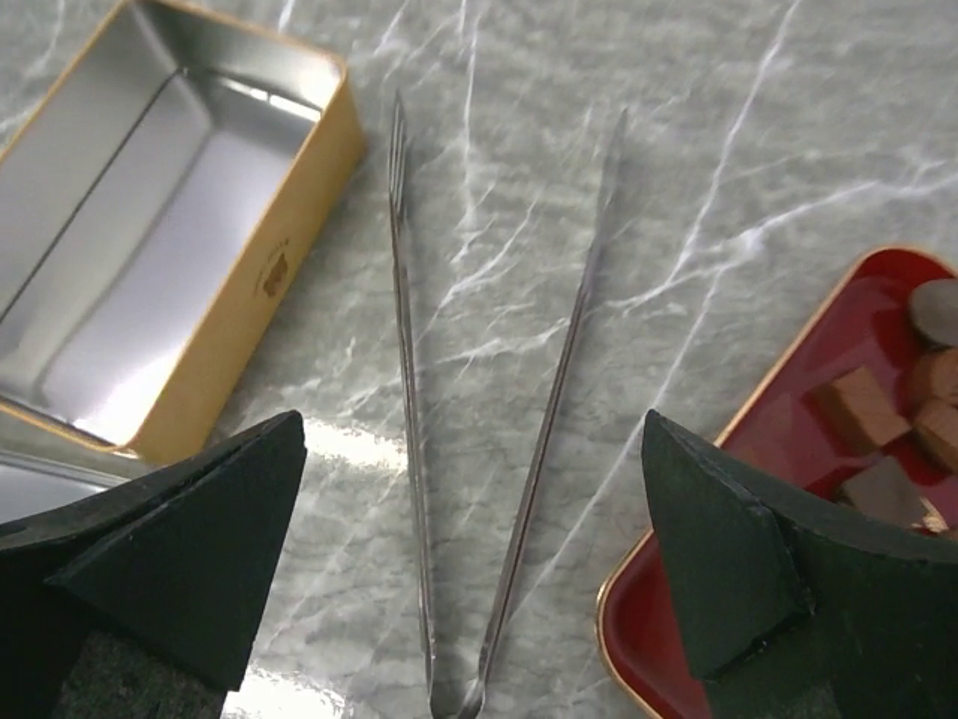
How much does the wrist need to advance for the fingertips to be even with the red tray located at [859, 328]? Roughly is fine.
11 centimetres

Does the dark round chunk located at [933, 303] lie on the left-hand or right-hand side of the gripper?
right

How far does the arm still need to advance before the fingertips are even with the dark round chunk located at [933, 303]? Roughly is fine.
10 centimetres

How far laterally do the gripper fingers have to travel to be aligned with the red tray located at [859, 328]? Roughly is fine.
18 centimetres right

